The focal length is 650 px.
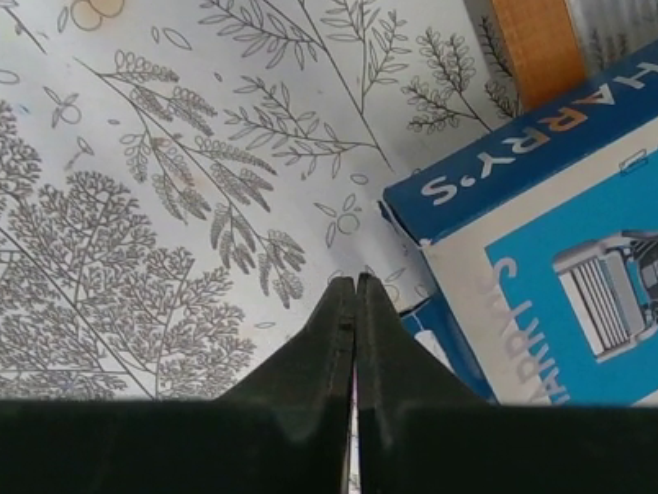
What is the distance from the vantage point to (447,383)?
0.282 feet

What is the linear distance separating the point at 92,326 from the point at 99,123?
3.01 inches

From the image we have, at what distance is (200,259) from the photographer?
0.228 m

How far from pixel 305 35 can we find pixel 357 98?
27mm

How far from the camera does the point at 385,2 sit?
0.192m

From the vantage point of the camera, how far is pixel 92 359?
0.241 metres

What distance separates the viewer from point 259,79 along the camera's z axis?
0.650ft

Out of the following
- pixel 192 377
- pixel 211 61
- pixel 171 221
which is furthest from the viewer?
pixel 192 377

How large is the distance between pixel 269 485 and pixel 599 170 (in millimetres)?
145

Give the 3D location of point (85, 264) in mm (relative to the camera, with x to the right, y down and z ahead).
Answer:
(-82, 6, 221)

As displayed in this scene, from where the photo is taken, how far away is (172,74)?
7.60 inches

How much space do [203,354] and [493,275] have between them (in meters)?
0.126

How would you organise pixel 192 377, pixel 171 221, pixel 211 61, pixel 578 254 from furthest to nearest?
pixel 192 377 → pixel 171 221 → pixel 211 61 → pixel 578 254

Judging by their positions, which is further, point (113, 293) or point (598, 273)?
point (113, 293)

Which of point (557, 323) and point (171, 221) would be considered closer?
point (557, 323)

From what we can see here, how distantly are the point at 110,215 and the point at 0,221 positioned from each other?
0.109 ft

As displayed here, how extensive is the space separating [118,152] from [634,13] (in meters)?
0.175

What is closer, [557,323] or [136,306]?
[557,323]

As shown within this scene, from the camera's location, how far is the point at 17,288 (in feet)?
0.726

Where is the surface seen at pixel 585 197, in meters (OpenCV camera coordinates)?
(0.067, -0.013, 0.164)

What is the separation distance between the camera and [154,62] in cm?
19.0

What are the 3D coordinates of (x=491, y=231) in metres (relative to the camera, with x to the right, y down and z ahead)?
(0.041, -0.004, 0.162)

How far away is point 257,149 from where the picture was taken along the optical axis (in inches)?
8.27
